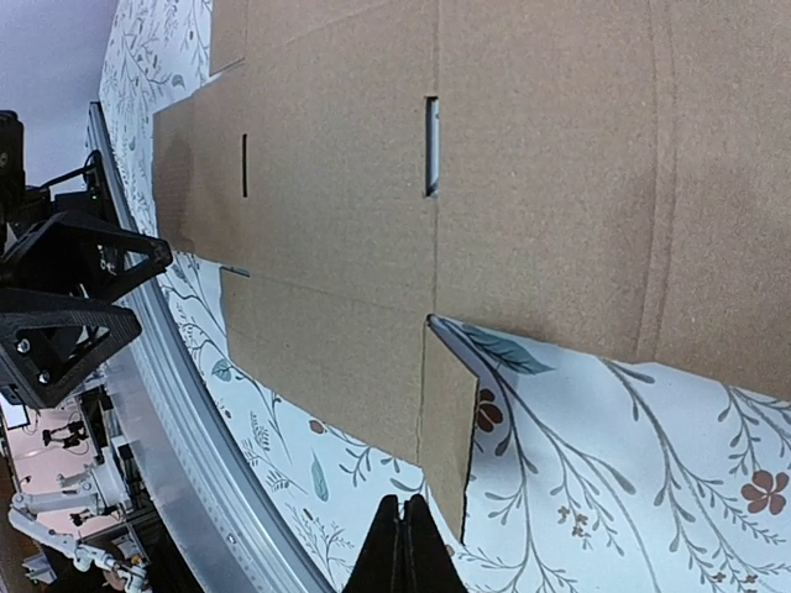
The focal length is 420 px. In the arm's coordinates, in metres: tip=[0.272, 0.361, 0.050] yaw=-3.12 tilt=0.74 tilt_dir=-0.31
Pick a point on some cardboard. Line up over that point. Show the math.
Cardboard: at (608, 216)
Where the gripper would land: (458, 467)
Offset right in the picture: about 0.031 m
Offset up in the picture: about 0.069 m
Picture right, in the arm's axes = (cos(yaw), sin(yaw)) = (cos(-3.12), sin(-3.12)) = (-1.000, -0.022)
Picture up, in the arm's axes = (-sin(yaw), cos(yaw)) = (0.022, -1.000)
Move = offset right * picture right + offset up * picture up = 0.031 * (-1.000, -0.022) + 0.069 * (0.022, -1.000) = (-0.029, -0.070) m
Target = tip + move = (0.272, 0.361) + (-0.029, -0.070) = (0.243, 0.291) m
Distance to move = sqrt((-0.029)^2 + (-0.070)^2) = 0.076 m
Lined up to begin with (within 0.02 m)? 0.076 >= 0.02, so no
